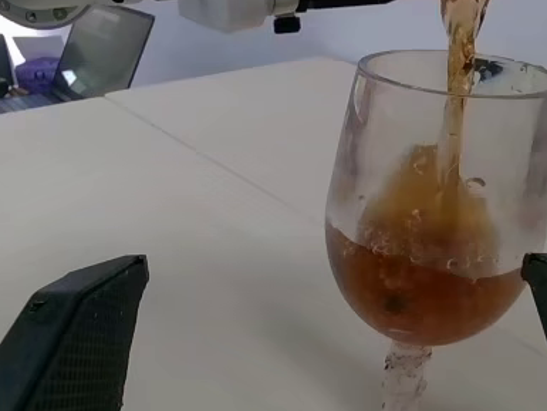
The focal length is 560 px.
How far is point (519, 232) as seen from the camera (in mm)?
156

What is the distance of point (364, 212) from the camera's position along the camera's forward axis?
0.161 meters

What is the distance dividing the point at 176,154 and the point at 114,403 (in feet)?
1.552

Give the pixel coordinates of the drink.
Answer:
[428, 285]

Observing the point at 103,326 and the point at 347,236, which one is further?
the point at 347,236

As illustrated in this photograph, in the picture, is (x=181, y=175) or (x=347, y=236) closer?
(x=347, y=236)

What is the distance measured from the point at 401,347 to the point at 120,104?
56.7 cm

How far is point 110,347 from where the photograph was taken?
8.3cm

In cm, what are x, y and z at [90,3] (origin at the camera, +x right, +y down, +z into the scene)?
(-7.5, -8.3, 23.3)

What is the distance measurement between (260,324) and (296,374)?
44 mm

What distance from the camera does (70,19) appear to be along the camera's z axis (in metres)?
0.238

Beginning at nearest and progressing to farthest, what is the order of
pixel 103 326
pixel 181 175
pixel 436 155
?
pixel 103 326
pixel 436 155
pixel 181 175

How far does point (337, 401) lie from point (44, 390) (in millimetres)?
231

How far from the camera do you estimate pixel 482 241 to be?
0.152 m

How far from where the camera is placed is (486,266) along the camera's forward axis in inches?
6.07

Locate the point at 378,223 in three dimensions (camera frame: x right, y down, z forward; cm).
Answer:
(3.0, 0.5, 15.8)

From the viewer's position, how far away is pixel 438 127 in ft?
0.472

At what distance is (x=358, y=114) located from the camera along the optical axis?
0.520 feet
